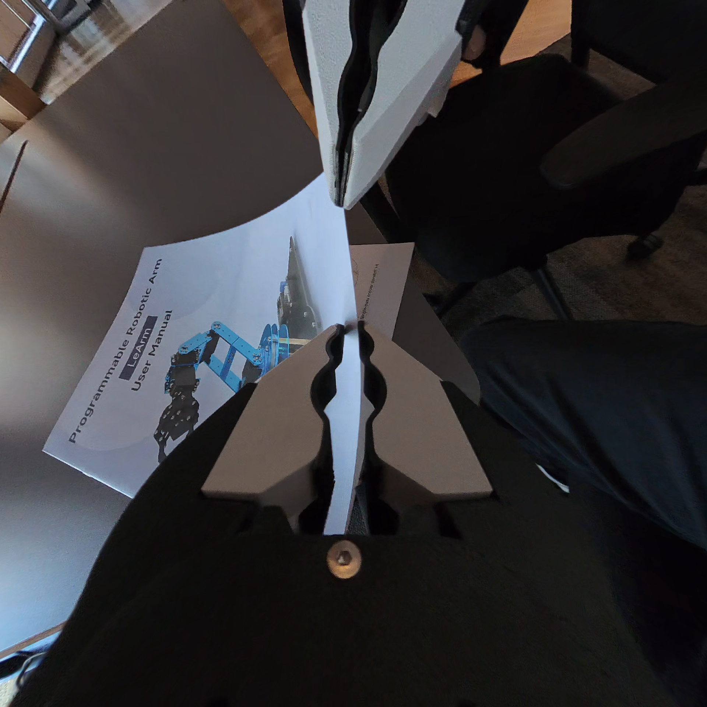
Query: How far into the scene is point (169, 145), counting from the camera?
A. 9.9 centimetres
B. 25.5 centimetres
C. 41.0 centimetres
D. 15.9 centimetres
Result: C. 41.0 centimetres
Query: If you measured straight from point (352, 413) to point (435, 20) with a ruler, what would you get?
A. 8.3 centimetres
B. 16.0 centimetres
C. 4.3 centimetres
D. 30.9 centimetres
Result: B. 16.0 centimetres
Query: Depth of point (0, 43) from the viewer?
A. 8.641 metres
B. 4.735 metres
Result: B. 4.735 metres
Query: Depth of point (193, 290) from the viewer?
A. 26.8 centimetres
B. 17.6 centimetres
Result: A. 26.8 centimetres
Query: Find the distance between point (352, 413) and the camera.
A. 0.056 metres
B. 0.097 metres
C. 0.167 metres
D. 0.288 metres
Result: C. 0.167 metres
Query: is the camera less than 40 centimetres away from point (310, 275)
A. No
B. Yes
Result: B. Yes
